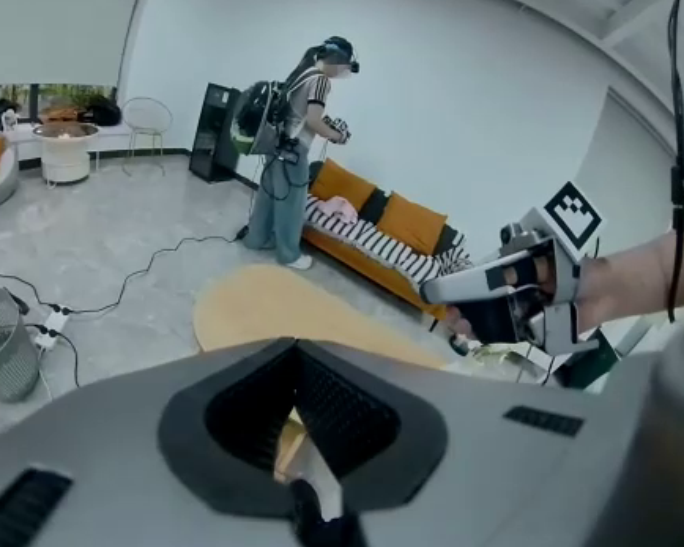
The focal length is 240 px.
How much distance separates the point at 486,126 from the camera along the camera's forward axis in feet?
5.38

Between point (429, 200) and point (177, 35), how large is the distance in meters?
3.08

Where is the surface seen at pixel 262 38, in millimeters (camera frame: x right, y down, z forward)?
(-717, -2399, 1638)

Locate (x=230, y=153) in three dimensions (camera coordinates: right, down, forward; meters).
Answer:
(-1.199, -1.305, 2.212)

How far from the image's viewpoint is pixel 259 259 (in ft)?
5.28

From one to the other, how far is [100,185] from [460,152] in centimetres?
306.2

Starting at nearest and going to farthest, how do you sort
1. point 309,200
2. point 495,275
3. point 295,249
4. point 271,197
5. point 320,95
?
point 495,275 < point 320,95 < point 271,197 < point 295,249 < point 309,200

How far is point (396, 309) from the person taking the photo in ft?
6.16

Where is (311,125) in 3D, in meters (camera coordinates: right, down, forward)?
(-0.143, -0.796, 1.127)

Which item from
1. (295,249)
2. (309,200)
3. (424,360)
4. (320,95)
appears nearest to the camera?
(424,360)

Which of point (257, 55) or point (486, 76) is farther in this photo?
point (257, 55)

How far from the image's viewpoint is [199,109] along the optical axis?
7.180 ft

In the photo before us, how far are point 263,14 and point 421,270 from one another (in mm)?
2919

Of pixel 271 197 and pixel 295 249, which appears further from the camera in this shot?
pixel 295 249

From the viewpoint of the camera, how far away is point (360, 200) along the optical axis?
77.84 inches

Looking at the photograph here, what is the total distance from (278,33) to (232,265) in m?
2.35

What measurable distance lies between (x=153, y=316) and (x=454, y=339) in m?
1.96

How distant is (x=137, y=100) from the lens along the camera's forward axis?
4.676 ft

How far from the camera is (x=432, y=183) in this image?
195.2 centimetres

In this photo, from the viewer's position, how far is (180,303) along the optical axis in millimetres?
1038

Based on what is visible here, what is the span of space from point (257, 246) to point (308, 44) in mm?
1986

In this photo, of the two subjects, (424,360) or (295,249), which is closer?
(424,360)

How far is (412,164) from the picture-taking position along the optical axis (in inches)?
75.97
